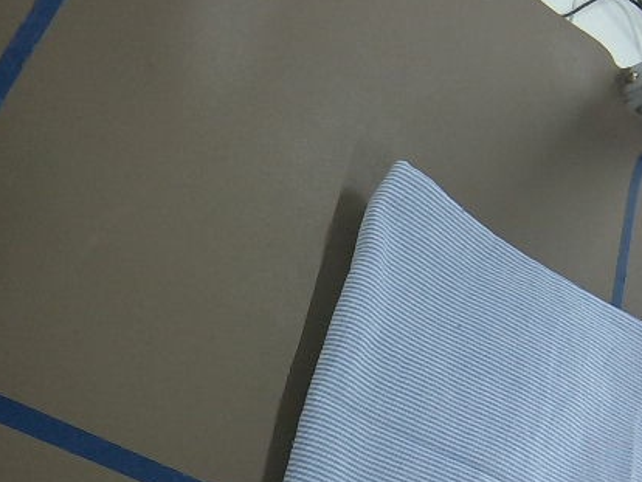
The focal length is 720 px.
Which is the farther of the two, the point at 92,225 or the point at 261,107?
the point at 261,107

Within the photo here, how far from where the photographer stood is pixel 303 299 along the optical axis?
0.360 m

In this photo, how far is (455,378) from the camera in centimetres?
39.8

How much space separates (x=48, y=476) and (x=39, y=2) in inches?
8.13

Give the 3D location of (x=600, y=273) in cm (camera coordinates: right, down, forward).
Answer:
(18.6, 2.2, 49.9)

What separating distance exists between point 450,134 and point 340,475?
0.723ft

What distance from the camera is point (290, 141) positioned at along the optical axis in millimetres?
380

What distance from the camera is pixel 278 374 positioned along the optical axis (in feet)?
1.119

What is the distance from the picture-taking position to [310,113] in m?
0.392

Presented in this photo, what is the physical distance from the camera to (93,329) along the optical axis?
0.296 m

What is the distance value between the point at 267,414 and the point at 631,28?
0.658 m

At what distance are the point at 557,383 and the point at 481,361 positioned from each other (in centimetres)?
6.1

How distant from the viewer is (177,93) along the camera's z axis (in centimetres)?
34.8

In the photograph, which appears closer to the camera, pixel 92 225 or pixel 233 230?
pixel 92 225

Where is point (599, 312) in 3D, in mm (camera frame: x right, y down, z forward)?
(178, 46, 480)

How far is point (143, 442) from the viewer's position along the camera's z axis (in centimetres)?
29.6

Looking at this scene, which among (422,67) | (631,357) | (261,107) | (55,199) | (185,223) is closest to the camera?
(55,199)

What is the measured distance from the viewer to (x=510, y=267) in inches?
17.66

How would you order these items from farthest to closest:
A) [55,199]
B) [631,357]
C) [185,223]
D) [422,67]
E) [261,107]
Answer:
1. [631,357]
2. [422,67]
3. [261,107]
4. [185,223]
5. [55,199]

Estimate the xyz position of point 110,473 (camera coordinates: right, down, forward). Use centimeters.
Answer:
(-8.6, 9.5, 28.5)

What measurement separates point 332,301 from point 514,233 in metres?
0.150

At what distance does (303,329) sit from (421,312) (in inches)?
3.00
